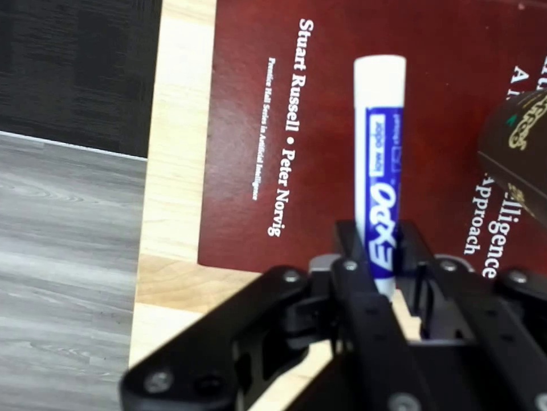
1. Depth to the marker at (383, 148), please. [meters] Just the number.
0.147
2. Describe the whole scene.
A black gripper holds a white and blue Expo marker above a dark red book lying on a light wooden surface. A dark brown object with gold lettering is partly visible at the right edge. Grey wood-look flooring and a dark carpet-like area can be seen on the left.
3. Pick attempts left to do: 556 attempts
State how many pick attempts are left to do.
There are 556 pick attempts left to do.
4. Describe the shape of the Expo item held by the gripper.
It is a long, straight cylinder.
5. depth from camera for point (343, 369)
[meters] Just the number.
0.088
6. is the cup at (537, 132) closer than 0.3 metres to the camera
yes
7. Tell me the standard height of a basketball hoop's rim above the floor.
A standard basketball rim is 10 feet, or about 3.05 metres, above the floor.
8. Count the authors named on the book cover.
Two authors
